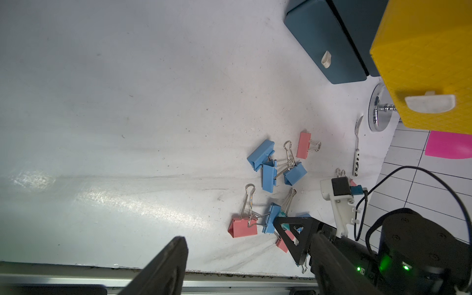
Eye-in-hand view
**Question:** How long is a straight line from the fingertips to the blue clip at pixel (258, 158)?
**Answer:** 0.183 m

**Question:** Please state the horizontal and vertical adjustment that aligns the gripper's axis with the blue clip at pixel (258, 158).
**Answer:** right by 0.024 m, then down by 0.049 m

